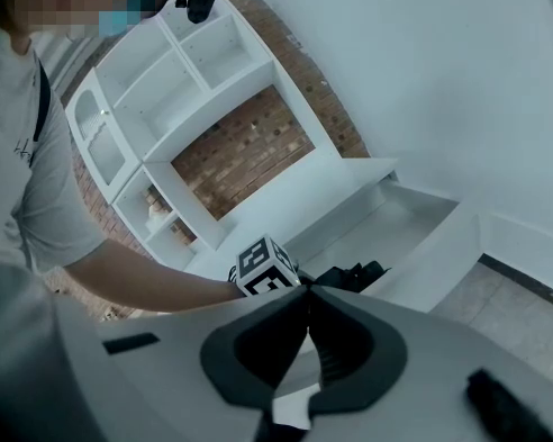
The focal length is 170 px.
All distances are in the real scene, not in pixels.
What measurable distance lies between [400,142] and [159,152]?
3.710 ft

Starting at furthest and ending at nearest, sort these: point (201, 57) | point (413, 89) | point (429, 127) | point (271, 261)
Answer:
point (201, 57) > point (429, 127) > point (413, 89) > point (271, 261)

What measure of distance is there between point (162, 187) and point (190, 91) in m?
0.540

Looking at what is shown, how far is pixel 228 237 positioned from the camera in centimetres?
81.4

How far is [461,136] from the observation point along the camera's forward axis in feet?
1.024

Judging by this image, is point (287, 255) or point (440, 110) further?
point (440, 110)

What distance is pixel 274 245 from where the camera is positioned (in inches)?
9.94

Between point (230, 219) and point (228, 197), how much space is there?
0.488 ft

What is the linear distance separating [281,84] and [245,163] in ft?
1.548

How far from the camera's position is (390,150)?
2.386 feet

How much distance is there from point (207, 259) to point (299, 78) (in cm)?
109.9

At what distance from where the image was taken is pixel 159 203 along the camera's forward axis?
101.0 cm

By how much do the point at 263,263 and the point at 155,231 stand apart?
77.1cm

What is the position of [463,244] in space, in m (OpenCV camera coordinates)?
(0.264, 0.044, 0.157)

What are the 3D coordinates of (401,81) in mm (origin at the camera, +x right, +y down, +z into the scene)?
(440, -508, 389)

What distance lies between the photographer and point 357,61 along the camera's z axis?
0.494 metres

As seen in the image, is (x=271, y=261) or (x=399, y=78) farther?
(x=399, y=78)

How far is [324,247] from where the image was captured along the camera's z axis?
1.571ft

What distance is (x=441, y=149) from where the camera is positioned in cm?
42.4

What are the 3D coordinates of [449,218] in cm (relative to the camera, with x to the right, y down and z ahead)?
(21.9, 0.4, 15.2)

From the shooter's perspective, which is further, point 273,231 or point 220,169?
point 220,169

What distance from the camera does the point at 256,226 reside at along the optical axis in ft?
2.176

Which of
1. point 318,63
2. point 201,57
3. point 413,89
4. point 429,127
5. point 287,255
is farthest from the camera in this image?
point 318,63
